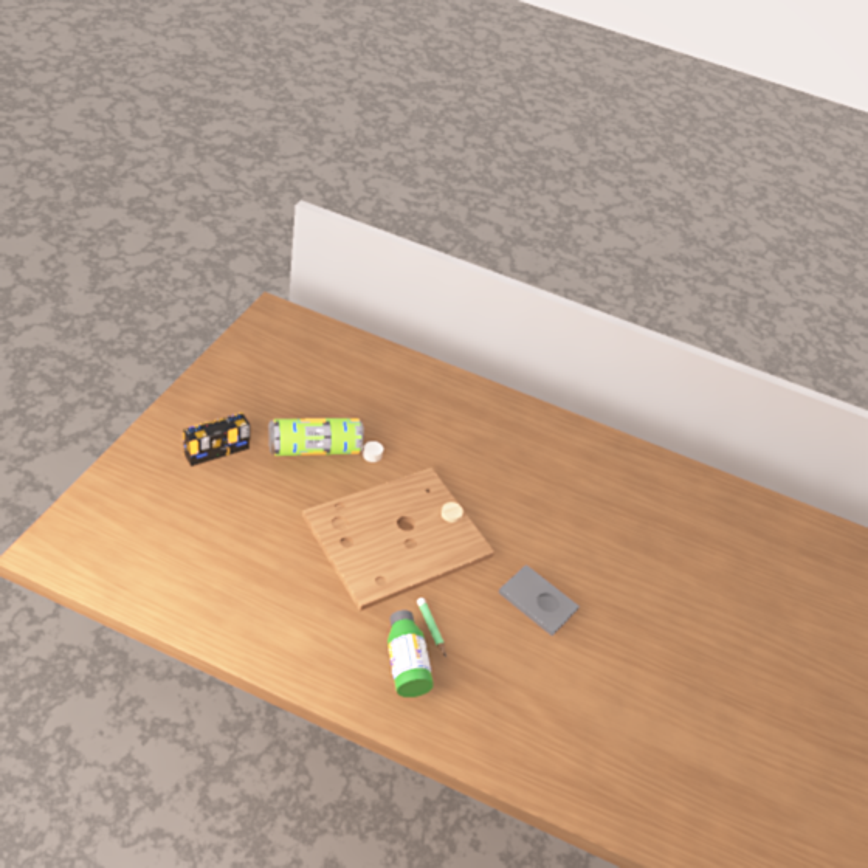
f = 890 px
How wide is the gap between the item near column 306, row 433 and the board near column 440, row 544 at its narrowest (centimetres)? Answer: 6.3
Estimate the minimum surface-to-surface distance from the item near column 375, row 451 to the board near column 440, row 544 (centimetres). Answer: 5.1
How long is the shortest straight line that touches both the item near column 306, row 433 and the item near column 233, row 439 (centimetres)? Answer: 2.8
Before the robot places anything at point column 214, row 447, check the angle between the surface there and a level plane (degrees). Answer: 90
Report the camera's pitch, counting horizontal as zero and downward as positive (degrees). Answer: 44
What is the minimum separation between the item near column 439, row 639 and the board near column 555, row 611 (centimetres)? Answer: 10.4
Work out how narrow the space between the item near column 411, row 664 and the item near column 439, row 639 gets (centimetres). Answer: 2.2
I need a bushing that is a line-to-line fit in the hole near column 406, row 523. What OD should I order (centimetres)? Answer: 2.7
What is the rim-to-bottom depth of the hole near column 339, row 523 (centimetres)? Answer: 0.5
